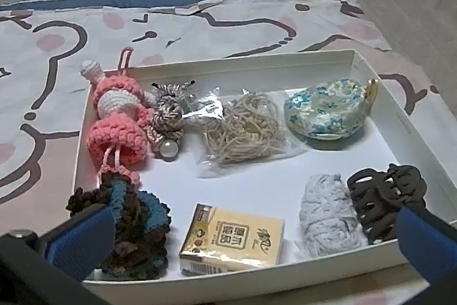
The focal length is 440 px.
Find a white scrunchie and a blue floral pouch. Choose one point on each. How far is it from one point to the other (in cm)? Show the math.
White scrunchie: at (327, 215), depth ≈ 32.8 cm
Blue floral pouch: at (330, 112), depth ≈ 44.9 cm
Offset in the image plane ≈ 7.9 cm
Depth offset = 44.9 - 32.8 = 12.1 cm
Distance = √(offset in the image plane² + depth offset²) = √(7.9² + 12.1²) = 14.5 cm
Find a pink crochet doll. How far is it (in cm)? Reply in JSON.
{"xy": [117, 124], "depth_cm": 39.7}
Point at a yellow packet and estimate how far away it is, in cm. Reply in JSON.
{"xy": [233, 239], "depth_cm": 32.5}
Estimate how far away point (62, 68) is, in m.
0.536
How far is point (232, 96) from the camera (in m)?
0.516
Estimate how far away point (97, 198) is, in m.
0.296
